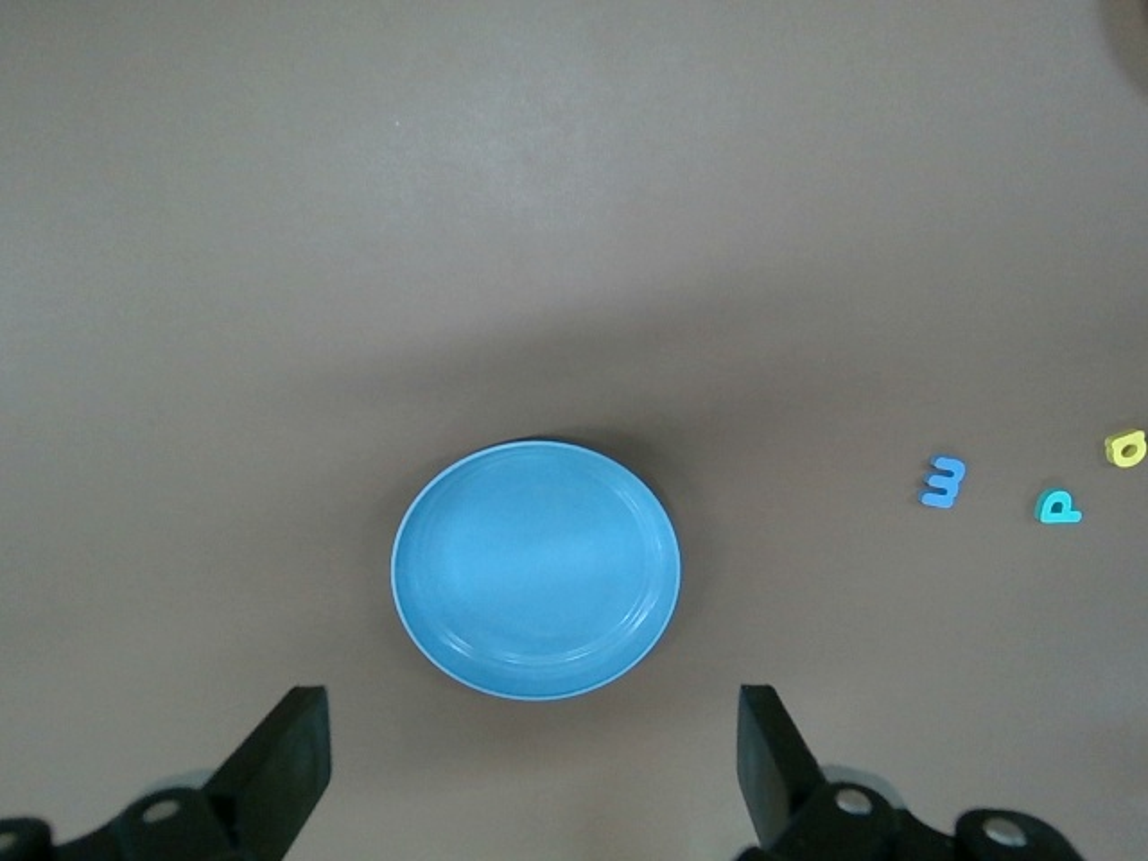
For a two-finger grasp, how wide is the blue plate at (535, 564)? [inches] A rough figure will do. 8in
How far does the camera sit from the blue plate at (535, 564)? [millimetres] 492mm
